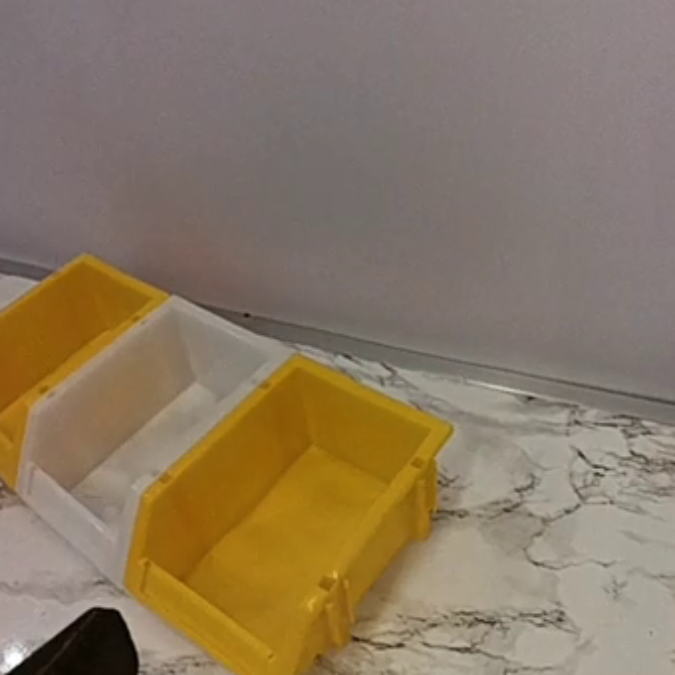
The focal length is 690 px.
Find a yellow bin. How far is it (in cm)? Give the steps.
Position in the image: (265, 535)
Endpoints: (202, 441), (377, 576)
Span in pixels = √((377 - 202)² + (576 - 441)²) = 221 px
Actual span ≈ 12.5 cm
Depth = focal length · actual span / span in pixels = 690 · 12.5 / 221 = 39.0 cm
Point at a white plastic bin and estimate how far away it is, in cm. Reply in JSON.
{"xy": [145, 400], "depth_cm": 48.3}
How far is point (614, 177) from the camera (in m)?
0.423
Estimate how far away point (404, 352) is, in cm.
56.1
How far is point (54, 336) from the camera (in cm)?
52.8
